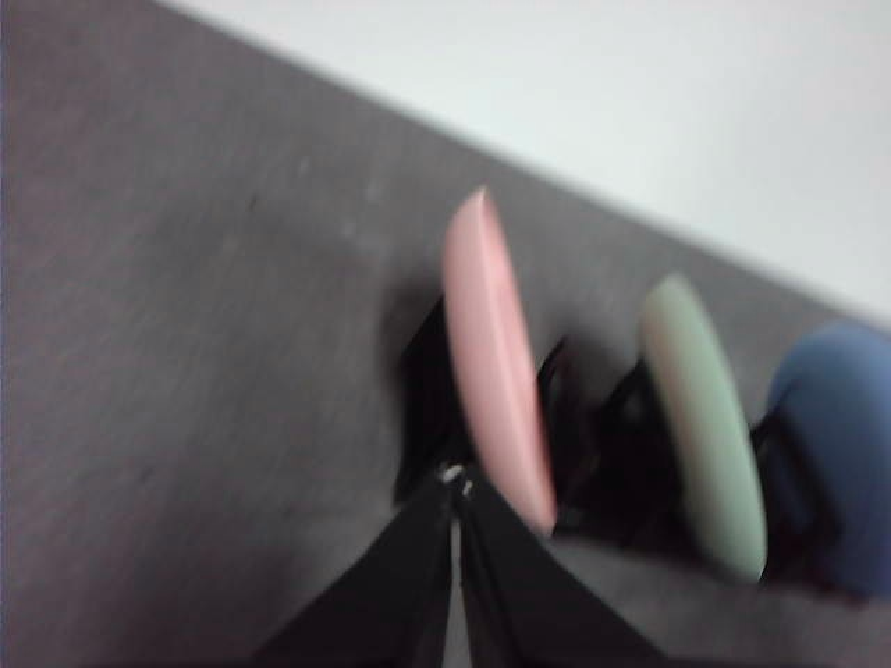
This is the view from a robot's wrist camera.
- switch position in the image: no switch visible
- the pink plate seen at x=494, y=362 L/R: right
